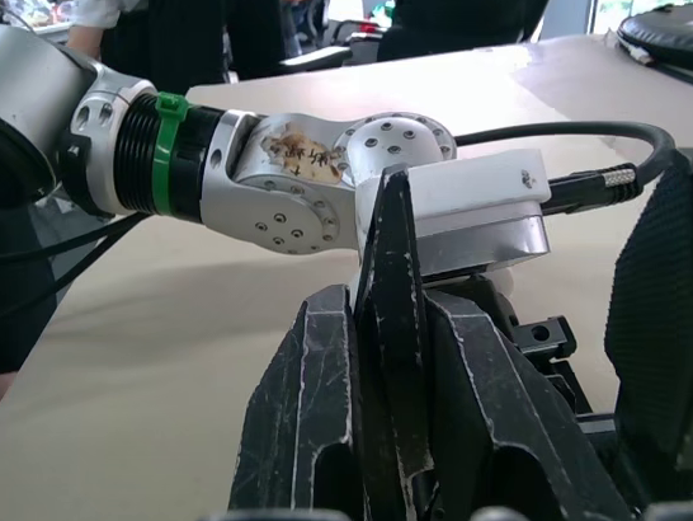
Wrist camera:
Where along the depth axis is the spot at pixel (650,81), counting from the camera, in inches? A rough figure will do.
Depth: 20 in.
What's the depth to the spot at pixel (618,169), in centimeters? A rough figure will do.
About 13 cm.
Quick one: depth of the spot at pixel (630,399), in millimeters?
I'd estimate 96 mm.
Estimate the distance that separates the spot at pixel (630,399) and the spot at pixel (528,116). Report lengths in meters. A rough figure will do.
Best guess: 0.43 m.
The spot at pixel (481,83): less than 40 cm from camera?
No
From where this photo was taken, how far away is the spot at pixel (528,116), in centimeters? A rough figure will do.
The depth is 47 cm.
